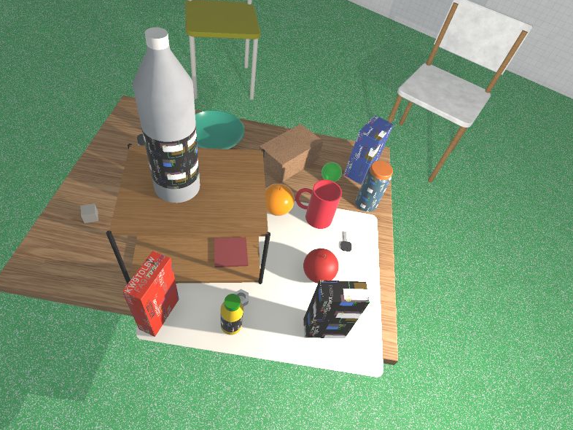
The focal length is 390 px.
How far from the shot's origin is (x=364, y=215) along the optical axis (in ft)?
3.42

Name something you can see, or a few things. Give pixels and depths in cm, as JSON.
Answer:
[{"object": "bottle", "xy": [168, 119], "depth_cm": 58.9}, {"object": "bowl", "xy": [218, 130], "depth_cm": 116.8}, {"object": "box", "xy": [291, 152], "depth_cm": 104.6}, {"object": "ball", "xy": [332, 171], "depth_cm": 105.7}]

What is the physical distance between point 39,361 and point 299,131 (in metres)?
1.33

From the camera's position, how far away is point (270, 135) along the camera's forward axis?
1.19m

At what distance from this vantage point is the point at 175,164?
664mm

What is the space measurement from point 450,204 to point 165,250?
189.2 centimetres

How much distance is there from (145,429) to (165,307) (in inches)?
35.78

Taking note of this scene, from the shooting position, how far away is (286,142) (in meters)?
1.07

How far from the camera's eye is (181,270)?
0.86 m

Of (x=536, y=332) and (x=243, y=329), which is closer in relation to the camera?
(x=243, y=329)

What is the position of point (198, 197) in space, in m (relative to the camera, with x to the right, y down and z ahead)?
(-0.173, -0.035, 0.759)

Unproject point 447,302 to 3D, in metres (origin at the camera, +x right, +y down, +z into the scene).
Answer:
(0.788, 0.429, 1.885)

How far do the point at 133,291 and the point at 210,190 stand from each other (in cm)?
24.1

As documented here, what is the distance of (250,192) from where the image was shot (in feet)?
2.57

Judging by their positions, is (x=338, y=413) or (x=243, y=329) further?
(x=338, y=413)

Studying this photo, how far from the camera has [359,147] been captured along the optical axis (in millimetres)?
1028

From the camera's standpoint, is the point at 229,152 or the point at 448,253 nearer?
the point at 229,152

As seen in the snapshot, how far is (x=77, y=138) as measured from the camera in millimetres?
2229
